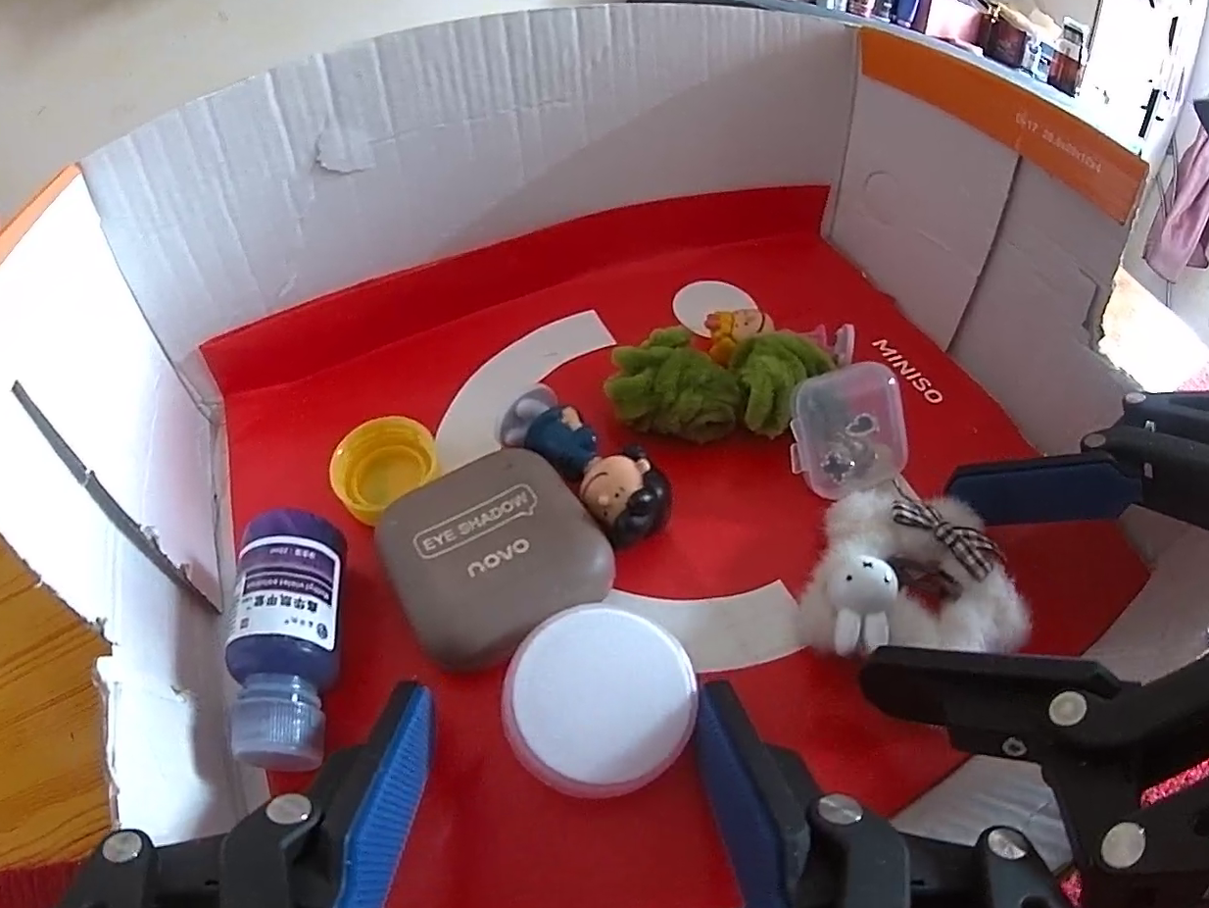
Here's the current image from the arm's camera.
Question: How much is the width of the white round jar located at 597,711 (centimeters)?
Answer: I'd say 4 centimeters.

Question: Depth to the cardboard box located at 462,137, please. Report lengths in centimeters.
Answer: About 16 centimeters.

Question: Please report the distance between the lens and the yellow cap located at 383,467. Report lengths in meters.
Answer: The camera is 0.16 meters from the yellow cap located at 383,467.

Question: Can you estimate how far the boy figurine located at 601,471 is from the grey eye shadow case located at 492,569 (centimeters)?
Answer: The distance is about 4 centimeters.

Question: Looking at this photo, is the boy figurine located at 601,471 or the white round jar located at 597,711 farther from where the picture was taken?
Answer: Probably the boy figurine.

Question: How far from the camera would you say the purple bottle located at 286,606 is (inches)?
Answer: Depth: 5 inches.

